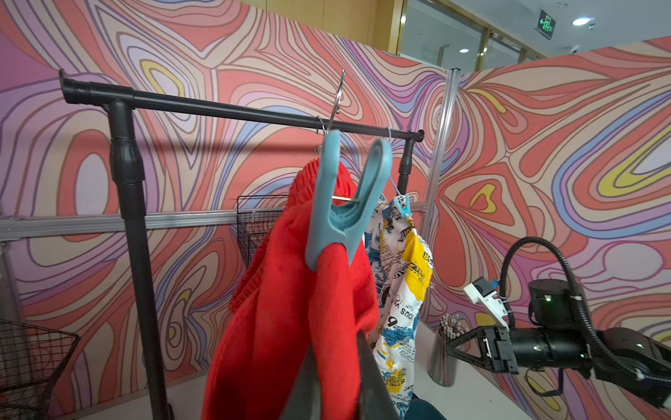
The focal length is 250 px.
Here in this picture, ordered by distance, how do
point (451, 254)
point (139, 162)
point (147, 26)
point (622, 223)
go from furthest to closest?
1. point (451, 254)
2. point (622, 223)
3. point (147, 26)
4. point (139, 162)

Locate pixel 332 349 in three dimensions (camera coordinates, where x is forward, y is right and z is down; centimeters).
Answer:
(6.9, -0.1, 3.6)

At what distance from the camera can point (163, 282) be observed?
0.65 meters

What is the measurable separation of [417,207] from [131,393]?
1.08 m

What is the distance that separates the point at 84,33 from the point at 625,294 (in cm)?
127.0

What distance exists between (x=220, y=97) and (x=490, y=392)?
112.1 cm

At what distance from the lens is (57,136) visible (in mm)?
483

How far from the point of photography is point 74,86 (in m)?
0.26

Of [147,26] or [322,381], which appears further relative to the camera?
[147,26]

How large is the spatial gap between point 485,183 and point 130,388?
121.3 centimetres

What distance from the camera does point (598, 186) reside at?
0.61 meters

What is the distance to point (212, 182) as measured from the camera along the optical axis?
65.5cm

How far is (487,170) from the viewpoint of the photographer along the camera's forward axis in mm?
841

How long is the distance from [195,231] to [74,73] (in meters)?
0.38

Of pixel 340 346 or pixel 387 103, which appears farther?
pixel 387 103

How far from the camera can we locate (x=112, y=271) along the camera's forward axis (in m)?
0.59

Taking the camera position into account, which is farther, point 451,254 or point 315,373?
point 451,254

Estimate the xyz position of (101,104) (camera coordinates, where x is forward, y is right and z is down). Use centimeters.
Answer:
(28.0, -26.9, -11.4)

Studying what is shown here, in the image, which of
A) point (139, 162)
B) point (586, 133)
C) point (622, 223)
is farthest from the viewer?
point (586, 133)

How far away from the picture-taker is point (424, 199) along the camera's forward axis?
1054 millimetres

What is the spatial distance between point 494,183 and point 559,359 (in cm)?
55.4

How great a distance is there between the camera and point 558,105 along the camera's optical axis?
0.66 metres

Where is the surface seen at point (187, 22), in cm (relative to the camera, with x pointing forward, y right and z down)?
(54.0, -32.8, -39.0)
